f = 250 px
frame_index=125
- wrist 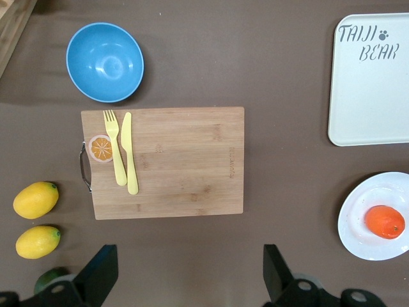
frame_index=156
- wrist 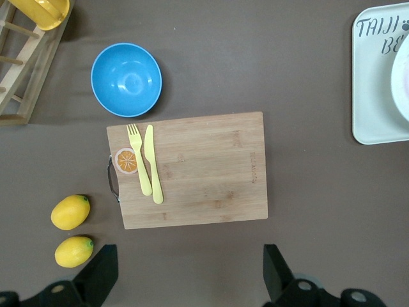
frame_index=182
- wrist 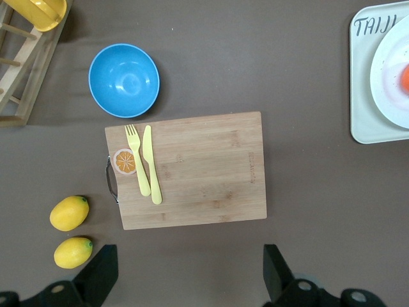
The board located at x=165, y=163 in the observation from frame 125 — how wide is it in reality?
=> ~238 millimetres
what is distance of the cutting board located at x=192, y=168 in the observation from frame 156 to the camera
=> ~537 millimetres
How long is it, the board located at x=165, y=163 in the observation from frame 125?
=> ~350 millimetres
